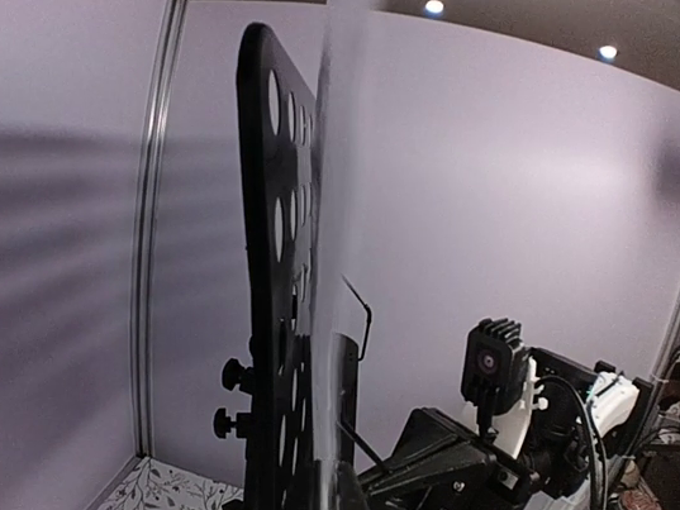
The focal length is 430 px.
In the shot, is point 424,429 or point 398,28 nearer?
point 424,429

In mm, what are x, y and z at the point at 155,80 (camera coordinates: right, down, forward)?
(-329, -315, 682)

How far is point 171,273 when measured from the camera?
75.9cm

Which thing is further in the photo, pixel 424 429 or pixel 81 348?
pixel 81 348

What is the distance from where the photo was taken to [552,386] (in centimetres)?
28.7

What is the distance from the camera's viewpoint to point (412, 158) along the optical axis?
0.68m

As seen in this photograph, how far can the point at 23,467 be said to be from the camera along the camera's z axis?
0.45 metres

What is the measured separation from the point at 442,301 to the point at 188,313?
1.517 ft

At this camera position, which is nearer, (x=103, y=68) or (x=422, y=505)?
(x=422, y=505)

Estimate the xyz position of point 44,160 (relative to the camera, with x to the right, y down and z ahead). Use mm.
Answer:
(-383, -126, 462)

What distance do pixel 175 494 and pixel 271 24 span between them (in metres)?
0.90

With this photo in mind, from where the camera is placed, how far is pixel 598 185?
0.66 m

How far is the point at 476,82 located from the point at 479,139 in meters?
0.10

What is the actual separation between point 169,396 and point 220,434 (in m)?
0.54

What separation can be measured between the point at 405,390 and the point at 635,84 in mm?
705

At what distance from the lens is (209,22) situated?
26.60 inches

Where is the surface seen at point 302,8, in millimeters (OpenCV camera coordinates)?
(-62, -426, 659)

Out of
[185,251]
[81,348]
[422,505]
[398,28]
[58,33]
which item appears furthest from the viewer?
[185,251]

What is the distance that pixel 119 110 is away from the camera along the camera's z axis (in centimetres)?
60.8

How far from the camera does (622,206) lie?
0.66m

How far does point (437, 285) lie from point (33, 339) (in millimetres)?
632

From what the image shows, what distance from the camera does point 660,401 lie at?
680 millimetres

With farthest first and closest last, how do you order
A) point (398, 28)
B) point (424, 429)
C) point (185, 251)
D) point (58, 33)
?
point (185, 251) → point (398, 28) → point (58, 33) → point (424, 429)
